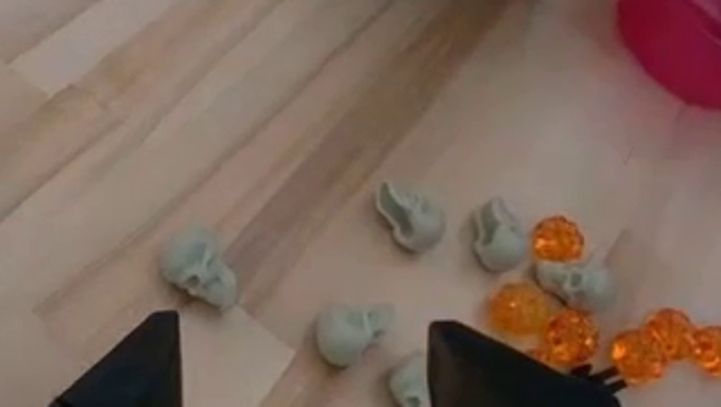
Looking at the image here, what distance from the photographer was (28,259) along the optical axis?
0.246 metres

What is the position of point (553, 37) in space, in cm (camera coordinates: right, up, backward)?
(10.5, 9.2, -42.2)

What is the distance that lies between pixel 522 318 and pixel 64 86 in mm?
212

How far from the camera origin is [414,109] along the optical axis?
0.354 meters

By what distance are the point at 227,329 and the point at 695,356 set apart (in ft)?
0.715

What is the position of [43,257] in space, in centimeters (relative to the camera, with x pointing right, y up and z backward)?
(-11.3, -1.9, -24.8)

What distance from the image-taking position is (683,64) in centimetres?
42.5

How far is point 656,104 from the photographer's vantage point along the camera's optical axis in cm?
42.9

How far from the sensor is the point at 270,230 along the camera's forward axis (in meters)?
0.291

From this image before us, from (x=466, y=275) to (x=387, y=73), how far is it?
107mm

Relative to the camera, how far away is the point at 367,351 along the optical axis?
28.3 centimetres

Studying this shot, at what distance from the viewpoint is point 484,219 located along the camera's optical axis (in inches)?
13.19

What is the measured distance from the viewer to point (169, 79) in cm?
30.6

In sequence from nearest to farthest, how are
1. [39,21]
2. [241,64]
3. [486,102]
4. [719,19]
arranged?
1. [39,21]
2. [241,64]
3. [486,102]
4. [719,19]

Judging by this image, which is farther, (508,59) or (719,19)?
(719,19)

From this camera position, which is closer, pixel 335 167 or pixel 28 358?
pixel 28 358

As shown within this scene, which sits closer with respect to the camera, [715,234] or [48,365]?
[48,365]

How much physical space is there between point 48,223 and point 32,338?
0.144 feet

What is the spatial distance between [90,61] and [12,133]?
1.88 inches

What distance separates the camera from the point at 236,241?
282mm

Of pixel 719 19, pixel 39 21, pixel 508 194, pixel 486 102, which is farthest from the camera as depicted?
pixel 719 19

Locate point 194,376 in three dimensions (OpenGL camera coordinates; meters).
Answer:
(-0.059, -0.061, -0.251)

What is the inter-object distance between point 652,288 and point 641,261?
14mm
